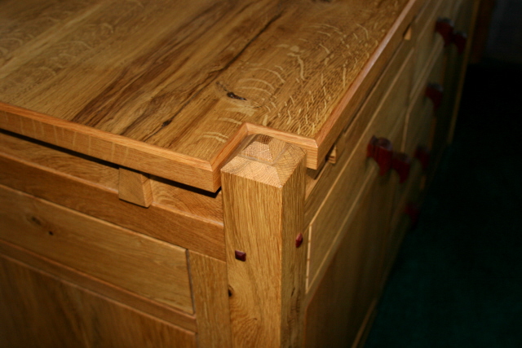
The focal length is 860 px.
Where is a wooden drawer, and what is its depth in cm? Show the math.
Pixel: (357, 169)
Edge pixels: (307, 285), (409, 55)
Size in pixels = √((409 - 307)² + (285 - 55)²) = 252 px
Real size ≈ 28.0 cm
Depth = focal length × real size / size in pixels = 860 × 28.0 / 252 = 95.6 cm
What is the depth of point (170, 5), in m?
0.963
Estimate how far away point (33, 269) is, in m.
0.967
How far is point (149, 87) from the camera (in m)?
0.825
